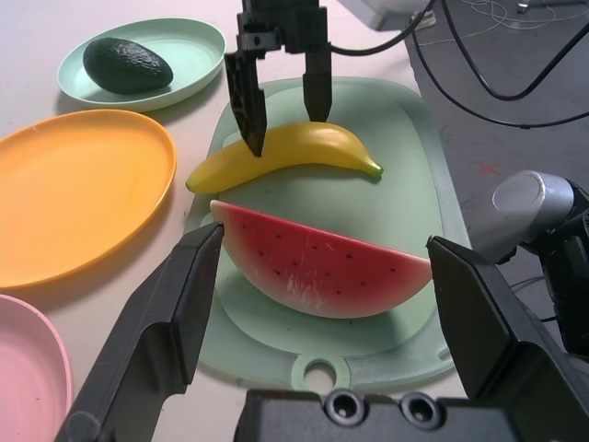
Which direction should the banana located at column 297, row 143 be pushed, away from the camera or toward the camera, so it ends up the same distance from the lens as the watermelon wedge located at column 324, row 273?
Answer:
toward the camera
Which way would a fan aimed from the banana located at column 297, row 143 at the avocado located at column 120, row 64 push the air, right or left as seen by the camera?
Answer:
left
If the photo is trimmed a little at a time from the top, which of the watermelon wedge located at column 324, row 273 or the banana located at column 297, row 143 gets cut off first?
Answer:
the banana
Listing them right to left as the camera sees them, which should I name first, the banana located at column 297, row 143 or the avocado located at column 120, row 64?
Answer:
the banana
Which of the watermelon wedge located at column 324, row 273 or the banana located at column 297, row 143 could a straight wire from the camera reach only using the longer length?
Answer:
the banana
